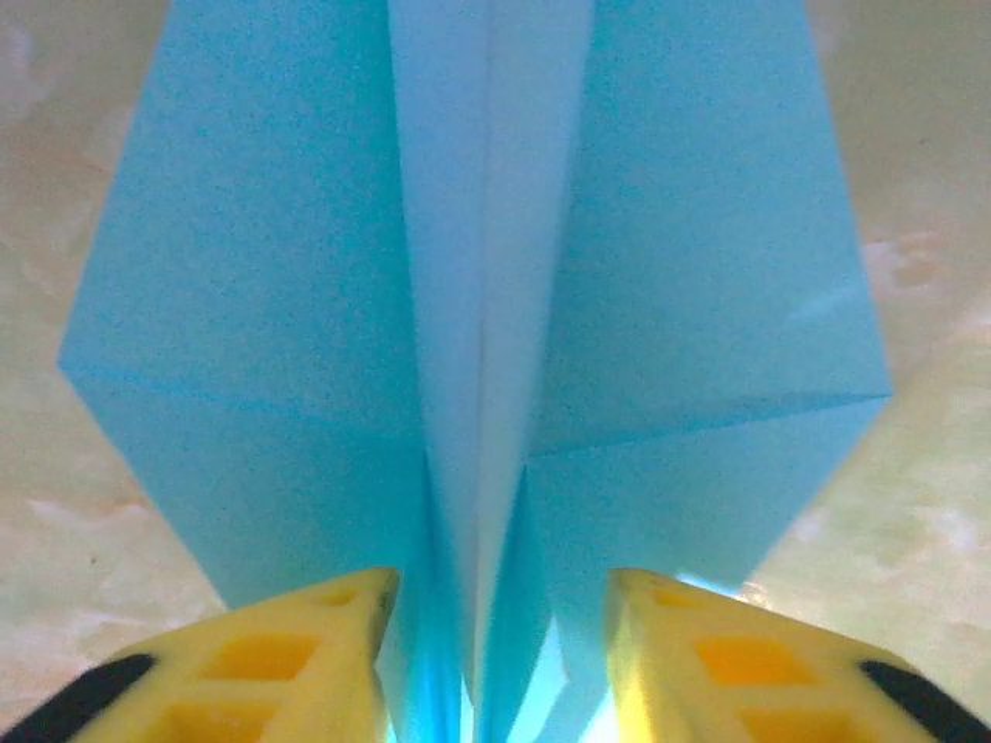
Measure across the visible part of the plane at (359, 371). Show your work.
True size ~ 14.7 cm
Edge pixels: (62, 371), (886, 371)
Apparent size = 886 - 62 = 824 px
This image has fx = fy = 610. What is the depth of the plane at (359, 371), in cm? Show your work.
Depth = focal length * true size / apparent size = 610 * 14.7 / 824 = 10.9 cm
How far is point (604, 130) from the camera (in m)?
0.102
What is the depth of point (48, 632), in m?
0.114
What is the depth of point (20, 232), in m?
0.103
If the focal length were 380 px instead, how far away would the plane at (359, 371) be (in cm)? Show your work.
Depth = focal length * true size / apparent size = 380 * 14.7 / 824 = 6.8 cm
